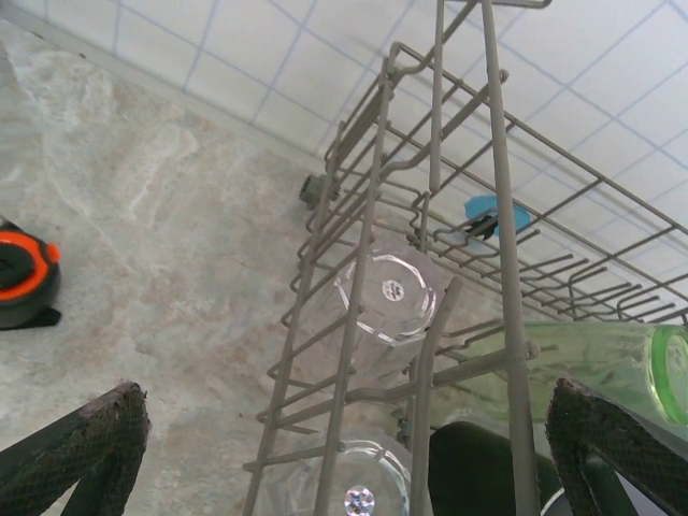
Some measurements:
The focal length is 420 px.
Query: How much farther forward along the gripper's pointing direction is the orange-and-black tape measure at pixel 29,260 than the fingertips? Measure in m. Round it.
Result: 0.15
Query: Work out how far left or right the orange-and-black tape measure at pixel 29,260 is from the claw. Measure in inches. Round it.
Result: 7 left
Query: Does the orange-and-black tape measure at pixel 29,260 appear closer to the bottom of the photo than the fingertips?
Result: no
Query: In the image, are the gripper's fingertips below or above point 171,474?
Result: above
